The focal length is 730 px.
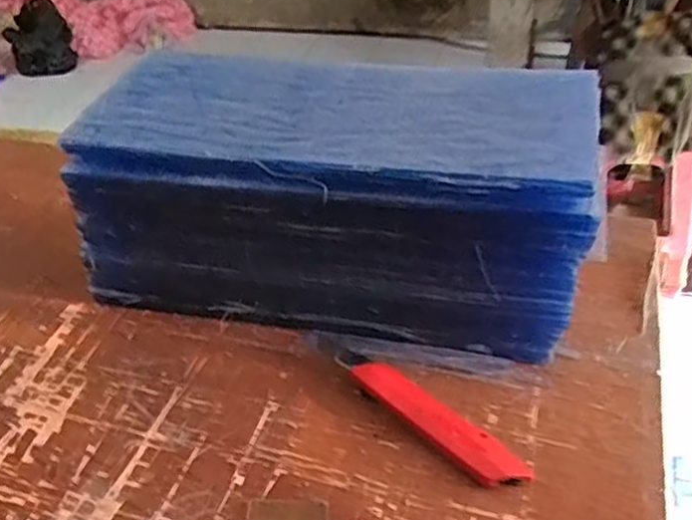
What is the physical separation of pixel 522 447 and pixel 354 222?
0.19m

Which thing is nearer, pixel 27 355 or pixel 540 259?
pixel 540 259

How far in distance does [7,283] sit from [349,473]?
370mm

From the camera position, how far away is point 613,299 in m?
0.61

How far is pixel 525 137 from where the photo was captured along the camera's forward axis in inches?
19.35

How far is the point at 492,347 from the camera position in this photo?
21.49 inches

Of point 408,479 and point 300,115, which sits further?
point 300,115

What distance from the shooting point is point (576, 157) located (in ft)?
1.56

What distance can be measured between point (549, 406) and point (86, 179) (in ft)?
1.22

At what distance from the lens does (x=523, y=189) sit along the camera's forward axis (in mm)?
461

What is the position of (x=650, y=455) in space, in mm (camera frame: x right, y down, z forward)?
(198, 128, 483)

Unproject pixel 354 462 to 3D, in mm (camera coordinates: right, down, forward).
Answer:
(6, 133, 476)

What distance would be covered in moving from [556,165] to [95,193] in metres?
0.33

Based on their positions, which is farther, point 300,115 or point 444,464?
point 300,115

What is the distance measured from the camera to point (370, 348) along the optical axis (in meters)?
0.56

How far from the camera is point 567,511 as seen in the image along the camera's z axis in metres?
0.45

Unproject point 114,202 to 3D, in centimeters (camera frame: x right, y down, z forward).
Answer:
(-17.4, -4.3, 53.6)

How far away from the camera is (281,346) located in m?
0.56

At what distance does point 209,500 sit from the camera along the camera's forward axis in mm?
453

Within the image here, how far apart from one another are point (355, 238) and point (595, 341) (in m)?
0.21

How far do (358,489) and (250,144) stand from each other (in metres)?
0.24
